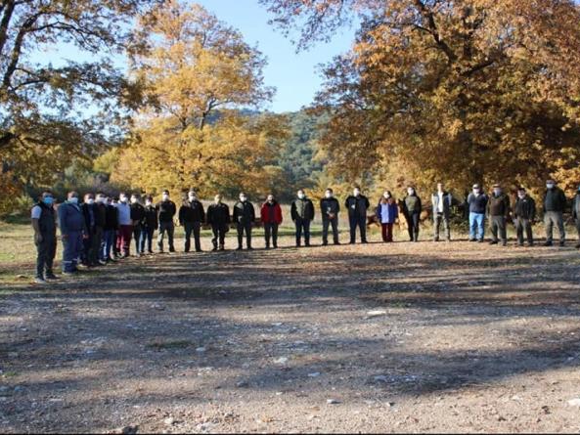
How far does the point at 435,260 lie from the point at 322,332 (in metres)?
8.73

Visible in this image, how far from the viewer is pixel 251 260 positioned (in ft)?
54.9

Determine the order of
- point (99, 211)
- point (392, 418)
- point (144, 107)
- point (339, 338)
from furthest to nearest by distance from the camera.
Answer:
point (144, 107) → point (99, 211) → point (339, 338) → point (392, 418)

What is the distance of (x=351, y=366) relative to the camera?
19.9ft

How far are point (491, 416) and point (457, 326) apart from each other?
10.9 ft

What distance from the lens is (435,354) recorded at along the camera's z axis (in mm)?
6471

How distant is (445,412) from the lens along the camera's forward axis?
15.4ft

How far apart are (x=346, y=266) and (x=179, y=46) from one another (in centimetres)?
2065

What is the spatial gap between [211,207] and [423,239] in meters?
7.73

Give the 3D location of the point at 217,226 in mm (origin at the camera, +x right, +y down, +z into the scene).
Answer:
(-2247, 274, 19778)

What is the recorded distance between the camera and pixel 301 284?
12.0 metres

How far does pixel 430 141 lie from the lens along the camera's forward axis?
21.3 metres

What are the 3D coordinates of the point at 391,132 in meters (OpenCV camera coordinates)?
(3.65, -3.05, 22.59)

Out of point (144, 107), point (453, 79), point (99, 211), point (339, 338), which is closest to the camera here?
point (339, 338)

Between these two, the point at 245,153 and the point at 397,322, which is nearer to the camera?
the point at 397,322

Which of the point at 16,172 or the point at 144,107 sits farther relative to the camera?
the point at 16,172

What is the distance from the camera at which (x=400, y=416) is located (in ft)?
15.2

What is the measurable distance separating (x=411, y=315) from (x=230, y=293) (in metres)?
3.65

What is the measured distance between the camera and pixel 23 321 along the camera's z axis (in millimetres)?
8654

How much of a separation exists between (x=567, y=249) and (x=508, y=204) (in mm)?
2510

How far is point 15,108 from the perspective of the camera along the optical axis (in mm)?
24014

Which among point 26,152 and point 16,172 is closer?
point 26,152

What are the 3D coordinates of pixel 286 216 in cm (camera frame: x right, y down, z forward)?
(-30, -8, 5001)
